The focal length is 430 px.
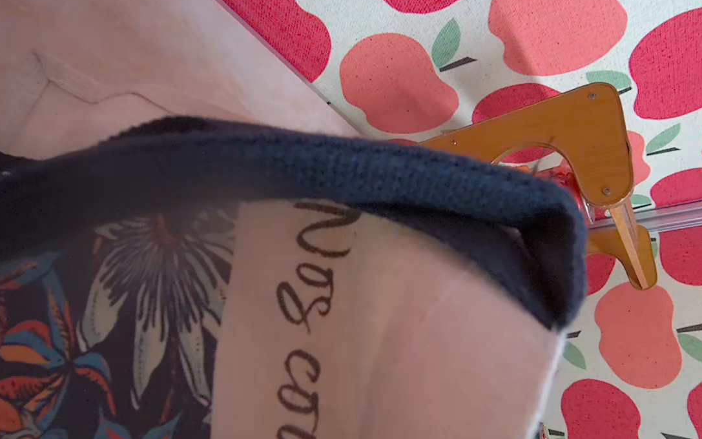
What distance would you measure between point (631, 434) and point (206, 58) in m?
0.865

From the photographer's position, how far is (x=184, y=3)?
0.410 meters

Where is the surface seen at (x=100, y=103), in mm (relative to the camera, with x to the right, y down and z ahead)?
(-180, -77, 328)

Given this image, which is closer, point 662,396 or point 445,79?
point 445,79

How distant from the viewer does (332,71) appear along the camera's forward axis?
563 mm

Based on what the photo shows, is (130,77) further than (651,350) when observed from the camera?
No

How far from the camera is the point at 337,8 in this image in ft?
1.586

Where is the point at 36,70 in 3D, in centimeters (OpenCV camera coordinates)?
(-20.4, -9.0, 29.8)

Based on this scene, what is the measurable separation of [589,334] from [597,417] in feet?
0.476

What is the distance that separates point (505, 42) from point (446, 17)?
0.264ft

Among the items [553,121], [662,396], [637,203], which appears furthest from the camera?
[637,203]

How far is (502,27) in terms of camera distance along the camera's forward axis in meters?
0.494

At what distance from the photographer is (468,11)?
481 millimetres

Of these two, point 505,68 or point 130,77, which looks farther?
point 505,68

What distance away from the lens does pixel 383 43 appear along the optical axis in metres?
0.522

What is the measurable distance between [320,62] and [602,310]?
699mm

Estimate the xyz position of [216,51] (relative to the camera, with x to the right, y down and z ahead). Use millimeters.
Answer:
(-127, -148, 428)

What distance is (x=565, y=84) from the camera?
56.9 centimetres

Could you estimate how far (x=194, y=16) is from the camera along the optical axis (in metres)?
0.415

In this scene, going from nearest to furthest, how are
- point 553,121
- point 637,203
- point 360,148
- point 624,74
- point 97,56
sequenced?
point 360,148
point 97,56
point 553,121
point 624,74
point 637,203

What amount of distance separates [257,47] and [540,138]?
0.990 ft

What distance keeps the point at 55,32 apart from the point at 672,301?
953mm

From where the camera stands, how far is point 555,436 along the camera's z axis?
0.798 metres
